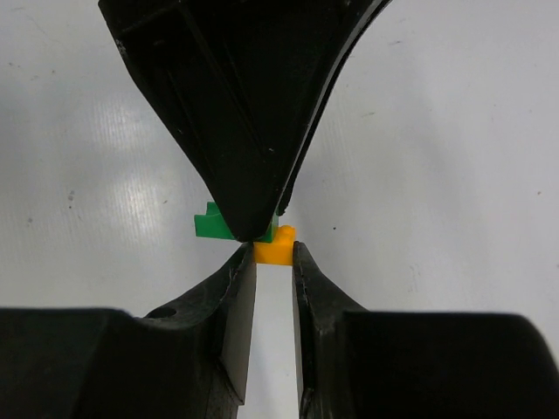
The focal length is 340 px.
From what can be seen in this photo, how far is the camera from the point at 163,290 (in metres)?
0.313

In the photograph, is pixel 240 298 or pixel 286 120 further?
pixel 286 120

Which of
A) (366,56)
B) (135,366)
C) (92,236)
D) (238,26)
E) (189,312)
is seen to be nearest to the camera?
(135,366)

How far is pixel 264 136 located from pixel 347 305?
5.9 cm

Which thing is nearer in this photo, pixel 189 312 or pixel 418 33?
pixel 189 312

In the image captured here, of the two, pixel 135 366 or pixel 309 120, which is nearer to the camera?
pixel 135 366

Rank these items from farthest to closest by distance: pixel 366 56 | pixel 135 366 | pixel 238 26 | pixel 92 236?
1. pixel 366 56
2. pixel 92 236
3. pixel 238 26
4. pixel 135 366

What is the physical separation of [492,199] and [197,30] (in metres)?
0.367

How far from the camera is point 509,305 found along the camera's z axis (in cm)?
35.5

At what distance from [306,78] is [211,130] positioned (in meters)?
0.035

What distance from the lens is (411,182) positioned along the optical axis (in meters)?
0.353

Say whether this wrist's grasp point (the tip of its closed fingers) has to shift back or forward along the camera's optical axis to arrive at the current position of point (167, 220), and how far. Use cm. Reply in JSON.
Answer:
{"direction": "forward", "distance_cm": 16.9}

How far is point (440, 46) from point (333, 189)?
202mm

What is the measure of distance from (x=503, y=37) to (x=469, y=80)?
0.228ft

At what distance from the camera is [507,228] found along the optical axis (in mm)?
362

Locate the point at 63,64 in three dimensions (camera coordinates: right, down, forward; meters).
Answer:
(-0.210, -0.135, 0.318)

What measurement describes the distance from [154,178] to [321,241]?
17.0 cm

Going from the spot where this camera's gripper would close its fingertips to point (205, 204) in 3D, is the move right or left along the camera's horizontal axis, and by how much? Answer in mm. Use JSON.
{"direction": "left", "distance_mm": 71}

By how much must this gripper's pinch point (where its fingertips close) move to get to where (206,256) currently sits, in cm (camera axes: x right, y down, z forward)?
(-6.9, 2.7, 17.1)

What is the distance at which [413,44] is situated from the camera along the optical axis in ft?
1.203

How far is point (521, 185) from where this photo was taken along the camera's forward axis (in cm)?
36.9

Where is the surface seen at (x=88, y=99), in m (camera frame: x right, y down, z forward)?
(-0.186, -0.102, 0.318)

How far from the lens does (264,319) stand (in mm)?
109

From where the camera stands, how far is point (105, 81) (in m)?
0.322

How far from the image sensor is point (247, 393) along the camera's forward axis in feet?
0.243

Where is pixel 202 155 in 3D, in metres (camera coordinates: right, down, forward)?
(-0.029, -0.018, 0.117)

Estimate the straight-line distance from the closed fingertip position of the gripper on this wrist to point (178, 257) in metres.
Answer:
0.194
